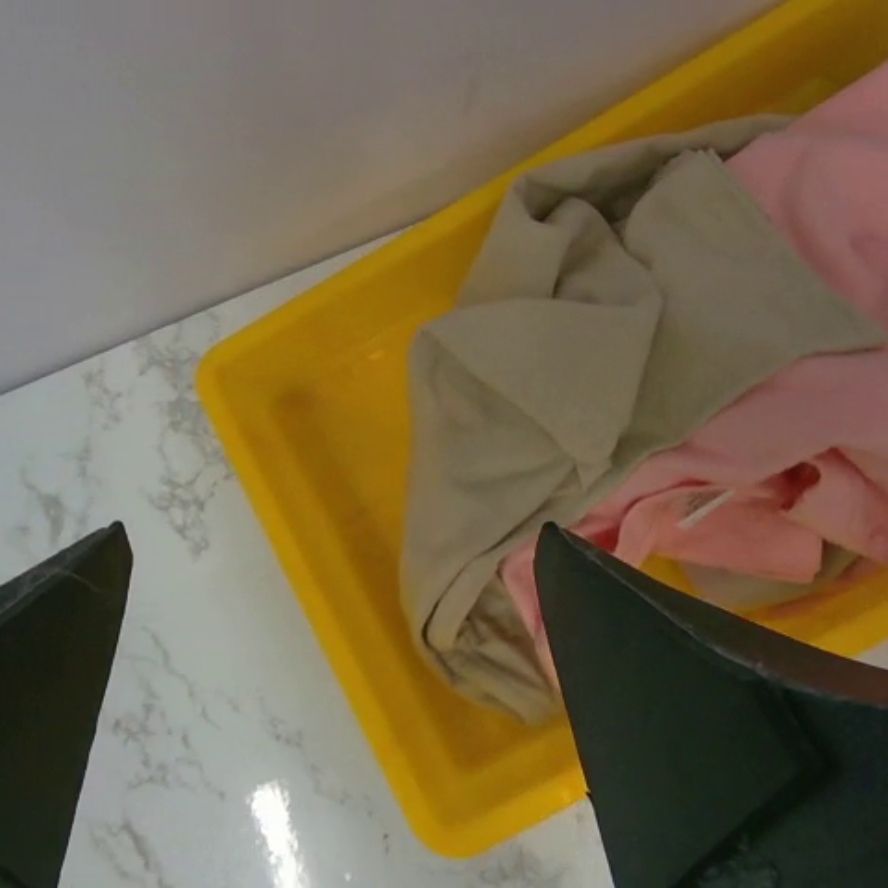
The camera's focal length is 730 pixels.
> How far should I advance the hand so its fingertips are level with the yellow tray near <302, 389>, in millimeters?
200 mm
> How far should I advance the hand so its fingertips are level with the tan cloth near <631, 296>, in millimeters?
131 mm
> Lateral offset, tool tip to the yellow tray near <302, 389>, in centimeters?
left: 1.7 cm
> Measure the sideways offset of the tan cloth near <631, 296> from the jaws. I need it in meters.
right: 0.110 m
